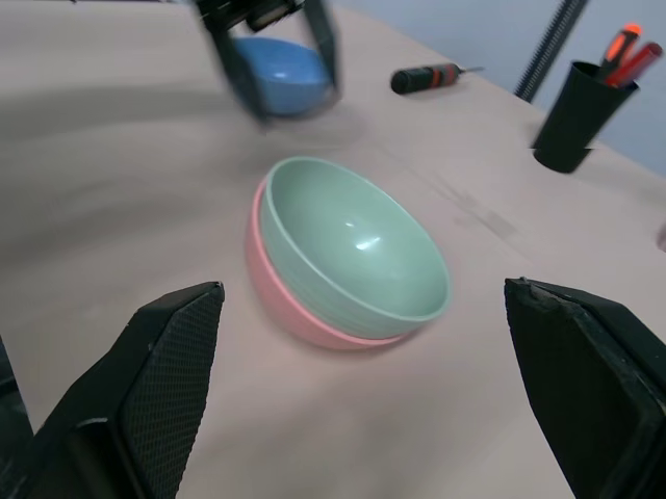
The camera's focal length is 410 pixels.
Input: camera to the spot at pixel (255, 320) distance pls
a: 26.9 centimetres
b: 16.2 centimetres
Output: a: 26.9 centimetres
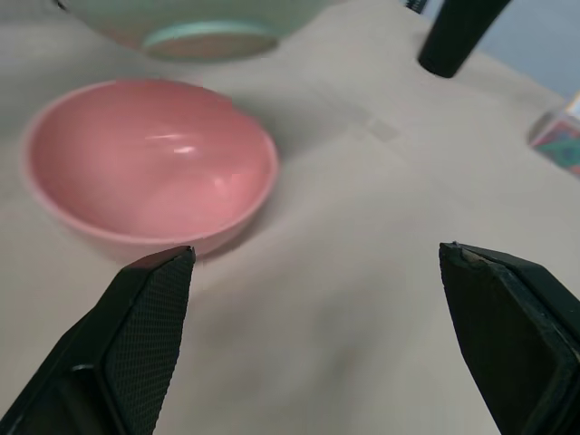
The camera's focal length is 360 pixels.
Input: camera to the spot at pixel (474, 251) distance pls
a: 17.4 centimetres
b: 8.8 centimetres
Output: b: 8.8 centimetres
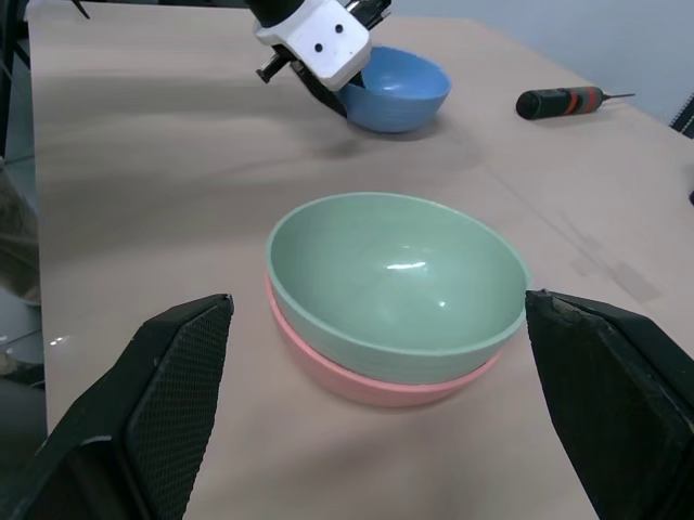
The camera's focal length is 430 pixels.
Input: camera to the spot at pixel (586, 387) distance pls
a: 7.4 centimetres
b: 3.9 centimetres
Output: a: 7.4 centimetres
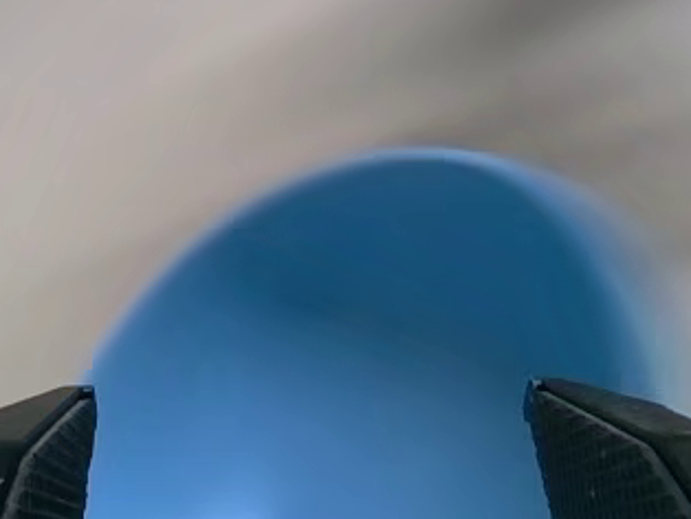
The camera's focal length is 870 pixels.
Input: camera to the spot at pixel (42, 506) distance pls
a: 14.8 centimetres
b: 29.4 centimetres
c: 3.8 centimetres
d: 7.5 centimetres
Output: d: 7.5 centimetres
